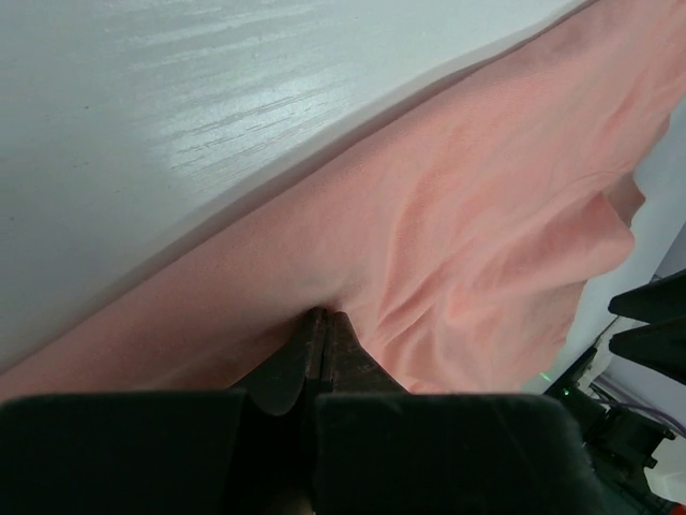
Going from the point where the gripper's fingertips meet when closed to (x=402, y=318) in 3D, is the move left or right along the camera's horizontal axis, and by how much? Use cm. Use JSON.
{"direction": "right", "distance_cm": 3.0}

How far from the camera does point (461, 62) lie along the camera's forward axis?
12.6 cm

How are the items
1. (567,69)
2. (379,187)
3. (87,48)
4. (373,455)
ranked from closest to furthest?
(373,455) → (87,48) → (379,187) → (567,69)

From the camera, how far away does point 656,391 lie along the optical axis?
0.83 metres

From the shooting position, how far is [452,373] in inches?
9.65

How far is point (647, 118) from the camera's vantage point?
0.25 metres

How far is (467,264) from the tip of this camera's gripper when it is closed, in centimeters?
7.9

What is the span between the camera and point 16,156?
0.230ft

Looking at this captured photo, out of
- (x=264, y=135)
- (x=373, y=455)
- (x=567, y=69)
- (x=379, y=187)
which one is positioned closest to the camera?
(x=373, y=455)

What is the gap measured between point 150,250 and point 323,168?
4.7 cm

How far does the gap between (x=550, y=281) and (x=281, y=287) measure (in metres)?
0.20

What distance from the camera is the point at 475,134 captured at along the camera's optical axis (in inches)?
5.65

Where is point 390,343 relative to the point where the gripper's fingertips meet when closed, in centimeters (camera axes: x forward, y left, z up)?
(3.5, -2.5, -1.9)

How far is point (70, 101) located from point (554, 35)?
0.15 meters

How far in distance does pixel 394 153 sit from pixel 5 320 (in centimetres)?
10.1

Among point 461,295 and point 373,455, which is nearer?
point 373,455

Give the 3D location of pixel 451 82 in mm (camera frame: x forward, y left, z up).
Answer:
(128, -32, 55)

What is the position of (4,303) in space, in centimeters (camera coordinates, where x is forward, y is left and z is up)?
(8.1, 6.7, -0.8)

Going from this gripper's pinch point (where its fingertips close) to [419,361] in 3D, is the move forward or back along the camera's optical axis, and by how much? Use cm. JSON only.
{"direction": "forward", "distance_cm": 6.1}

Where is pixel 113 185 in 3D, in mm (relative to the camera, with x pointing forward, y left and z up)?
(82, 46, 15)

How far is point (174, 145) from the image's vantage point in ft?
0.28

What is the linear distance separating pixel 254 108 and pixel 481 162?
0.09 m

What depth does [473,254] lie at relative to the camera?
0.20 meters

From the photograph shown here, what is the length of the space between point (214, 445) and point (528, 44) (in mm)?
158

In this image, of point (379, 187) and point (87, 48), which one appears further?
point (379, 187)

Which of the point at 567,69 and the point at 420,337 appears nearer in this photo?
the point at 567,69

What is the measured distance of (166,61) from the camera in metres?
0.08
